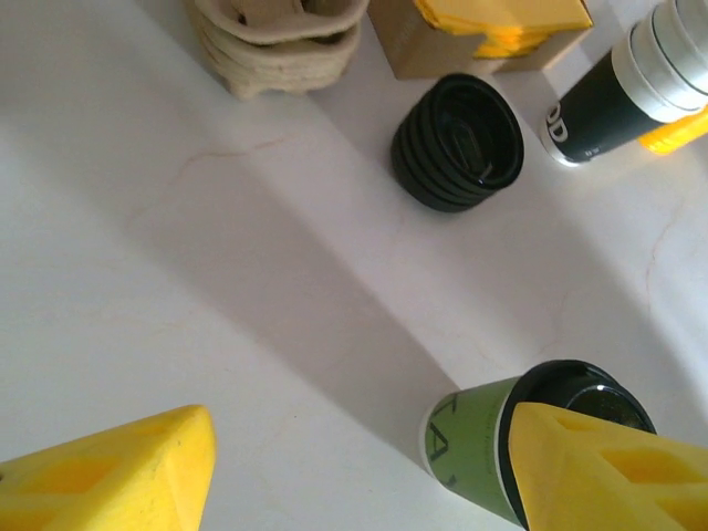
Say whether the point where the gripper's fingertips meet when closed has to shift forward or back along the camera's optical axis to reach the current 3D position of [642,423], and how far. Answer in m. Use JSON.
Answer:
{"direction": "forward", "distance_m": 0.111}

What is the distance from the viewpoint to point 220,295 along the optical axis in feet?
0.892

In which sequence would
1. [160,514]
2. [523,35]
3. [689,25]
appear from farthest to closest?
[523,35]
[689,25]
[160,514]

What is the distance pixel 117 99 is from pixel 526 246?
33.3 centimetres

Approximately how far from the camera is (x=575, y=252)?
1.307 ft

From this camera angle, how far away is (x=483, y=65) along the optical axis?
16.04 inches

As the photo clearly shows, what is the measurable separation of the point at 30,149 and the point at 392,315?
0.819 ft

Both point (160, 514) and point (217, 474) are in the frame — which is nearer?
point (160, 514)

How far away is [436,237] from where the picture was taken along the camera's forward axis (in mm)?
346

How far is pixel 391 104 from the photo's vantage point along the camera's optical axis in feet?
1.213

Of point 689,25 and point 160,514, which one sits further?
point 689,25

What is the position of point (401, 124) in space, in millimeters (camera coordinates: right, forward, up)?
(35, 332, 107)

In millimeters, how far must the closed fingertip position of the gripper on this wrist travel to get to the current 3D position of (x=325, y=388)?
192

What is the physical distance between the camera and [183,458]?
0.079m

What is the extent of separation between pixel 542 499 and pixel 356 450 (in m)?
0.211

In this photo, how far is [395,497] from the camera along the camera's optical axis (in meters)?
0.274

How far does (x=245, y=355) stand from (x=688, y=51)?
363 mm

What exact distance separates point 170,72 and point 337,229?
16.1 centimetres

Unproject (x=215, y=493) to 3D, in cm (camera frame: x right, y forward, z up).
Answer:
(-7.7, 23.9, -12.7)

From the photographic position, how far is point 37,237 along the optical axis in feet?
0.800

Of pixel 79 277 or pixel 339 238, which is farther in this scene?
pixel 339 238

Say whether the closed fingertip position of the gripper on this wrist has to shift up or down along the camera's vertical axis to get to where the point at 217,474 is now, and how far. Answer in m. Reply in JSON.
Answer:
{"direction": "down", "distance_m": 0.082}

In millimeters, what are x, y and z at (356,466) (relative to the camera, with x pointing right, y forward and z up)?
(1, 271, -126)

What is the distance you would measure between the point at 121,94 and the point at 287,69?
11.5 centimetres

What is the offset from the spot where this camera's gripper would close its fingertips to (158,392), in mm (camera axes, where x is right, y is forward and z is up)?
(-112, 150, -37)

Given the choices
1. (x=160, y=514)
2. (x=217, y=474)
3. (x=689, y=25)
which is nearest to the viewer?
(x=160, y=514)

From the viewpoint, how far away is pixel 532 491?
0.275ft
